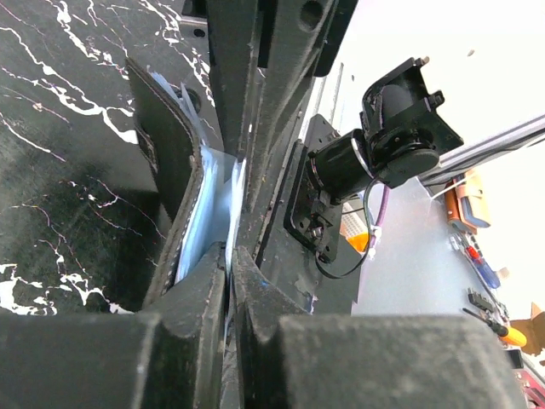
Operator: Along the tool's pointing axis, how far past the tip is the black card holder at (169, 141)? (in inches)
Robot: 2.3 inches
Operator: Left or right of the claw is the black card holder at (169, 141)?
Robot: Left
